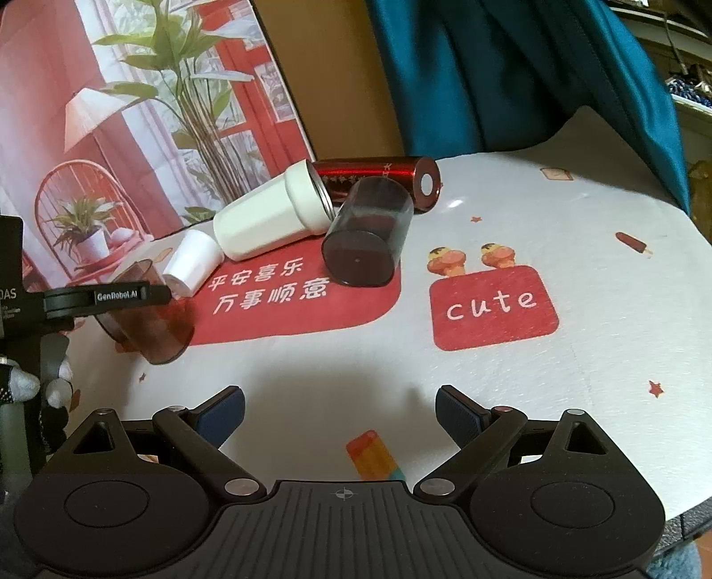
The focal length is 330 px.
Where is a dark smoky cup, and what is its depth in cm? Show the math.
Pixel: (368, 237)
Edge pixels: (333, 221), (404, 242)
Apparent size = sqrt((404 - 333)^2 + (242 - 221)^2) = 74 px
Actual size ≈ 6.2 cm
Distance = focal length * actual size / apparent size = 330 * 6.2 / 74 = 27.6 cm
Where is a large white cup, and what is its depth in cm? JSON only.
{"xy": [271, 218], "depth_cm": 34.7}
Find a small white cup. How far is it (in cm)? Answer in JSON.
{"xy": [193, 263], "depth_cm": 36.6}
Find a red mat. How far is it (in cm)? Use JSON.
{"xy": [302, 303], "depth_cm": 30.5}
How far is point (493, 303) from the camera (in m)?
0.229
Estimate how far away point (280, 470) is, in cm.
19.0
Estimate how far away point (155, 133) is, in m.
0.619
